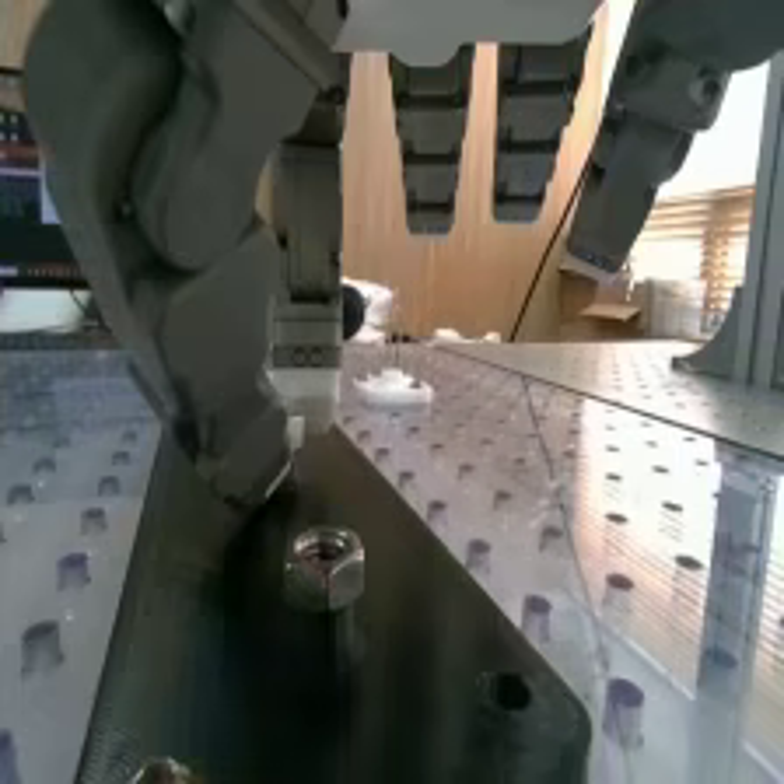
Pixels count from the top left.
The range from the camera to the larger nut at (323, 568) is 0.075 m.
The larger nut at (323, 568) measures 0.012 m across.
